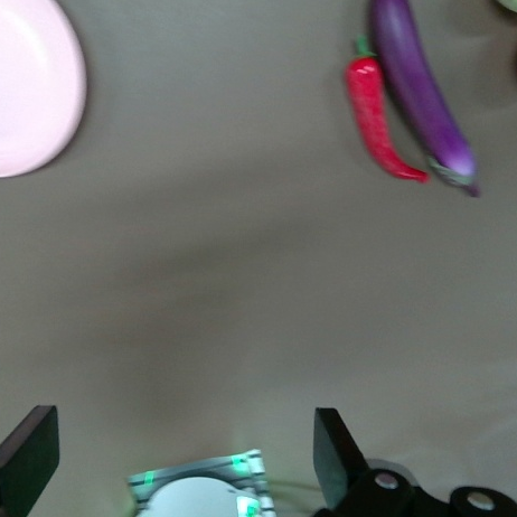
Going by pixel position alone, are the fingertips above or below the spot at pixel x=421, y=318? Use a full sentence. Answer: The fingertips appear below the spot at pixel x=421, y=318 in the camera image.
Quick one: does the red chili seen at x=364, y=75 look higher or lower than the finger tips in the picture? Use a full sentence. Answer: The red chili seen at x=364, y=75 is higher in the picture.
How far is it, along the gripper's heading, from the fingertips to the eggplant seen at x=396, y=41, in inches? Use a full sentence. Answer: Projected onto the approach axis, the distance from the fingertips to the eggplant seen at x=396, y=41 comes to 10.3 in.
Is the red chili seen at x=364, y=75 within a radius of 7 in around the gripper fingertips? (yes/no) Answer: no
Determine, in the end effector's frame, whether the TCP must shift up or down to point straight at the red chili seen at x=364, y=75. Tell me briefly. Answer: The gripper should go up.
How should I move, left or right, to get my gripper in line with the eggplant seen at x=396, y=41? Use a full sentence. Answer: With the gripper as reference, the eggplant seen at x=396, y=41 sits to the right.
